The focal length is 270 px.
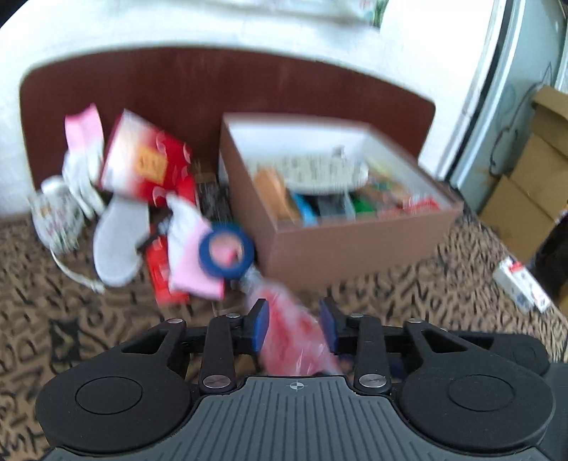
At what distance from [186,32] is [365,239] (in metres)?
0.40

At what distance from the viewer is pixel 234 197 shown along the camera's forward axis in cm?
34.1

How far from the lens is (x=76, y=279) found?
0.24m

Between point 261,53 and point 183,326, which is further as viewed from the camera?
point 261,53

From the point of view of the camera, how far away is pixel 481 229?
556mm

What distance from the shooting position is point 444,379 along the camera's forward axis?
5.4cm

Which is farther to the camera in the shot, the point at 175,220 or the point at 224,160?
the point at 224,160

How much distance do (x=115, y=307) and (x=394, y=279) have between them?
36.6 centimetres

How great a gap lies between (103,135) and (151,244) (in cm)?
21.9

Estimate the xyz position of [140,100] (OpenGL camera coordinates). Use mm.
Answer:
(-232, 212, -308)

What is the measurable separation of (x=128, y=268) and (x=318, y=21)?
0.49 metres

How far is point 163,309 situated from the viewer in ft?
0.82

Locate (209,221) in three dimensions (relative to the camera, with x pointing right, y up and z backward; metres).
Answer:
(-0.110, 0.025, -0.333)

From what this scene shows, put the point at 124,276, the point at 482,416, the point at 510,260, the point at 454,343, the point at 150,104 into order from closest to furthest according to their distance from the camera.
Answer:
1. the point at 482,416
2. the point at 454,343
3. the point at 124,276
4. the point at 150,104
5. the point at 510,260

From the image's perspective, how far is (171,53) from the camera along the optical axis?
28.3 cm

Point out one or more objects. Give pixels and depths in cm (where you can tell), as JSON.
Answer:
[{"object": "blue tape roll", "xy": [225, 254], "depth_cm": 26.2}, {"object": "printed pouch", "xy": [59, 216]}, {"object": "open brown cardboard box", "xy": [355, 245], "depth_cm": 28.2}, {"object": "grey insole", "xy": [119, 241], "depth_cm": 28.8}, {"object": "red box", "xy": [142, 163], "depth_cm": 30.6}, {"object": "small carton", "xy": [522, 287]}]

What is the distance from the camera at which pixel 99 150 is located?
0.28 metres

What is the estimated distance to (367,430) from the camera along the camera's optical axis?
0.04 metres
